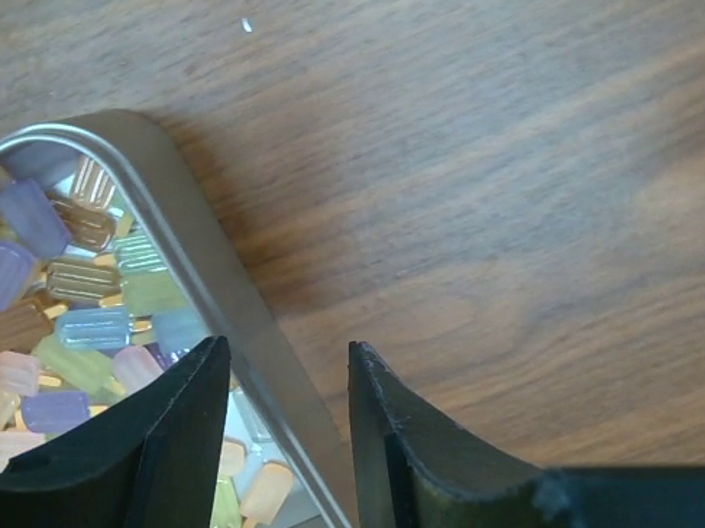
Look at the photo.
1. Depth estimate for the spot at pixel column 514, row 41, please.
7 inches.
2. Verify: the spot at pixel column 300, row 169 has smaller depth from the camera than the spot at pixel column 455, row 446. Reply YES or NO.
NO.
3. Along the viewing direction, how far away is the spot at pixel column 517, row 129?
8 inches.
4. How far away does the spot at pixel column 458, row 250 sit from the point where this was shot?
8 inches.
5. How far is the spot at pixel column 517, row 129 away from the spot at pixel column 300, row 169?
3 inches.
6. Estimate the real-world distance between the spot at pixel column 455, row 446 and the spot at pixel column 514, row 41.
6 inches.
7. Need depth of the spot at pixel column 653, row 171 from the camera.
8 inches.
